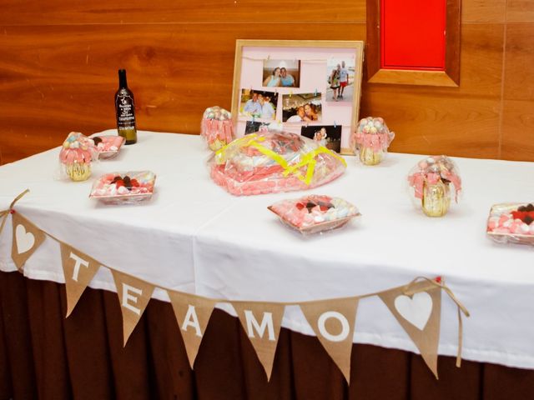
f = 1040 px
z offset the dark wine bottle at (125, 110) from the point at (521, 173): 0.54 m
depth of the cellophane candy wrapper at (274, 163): 3.46 m
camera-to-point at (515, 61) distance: 3.59 m
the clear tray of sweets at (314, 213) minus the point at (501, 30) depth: -0.52 m
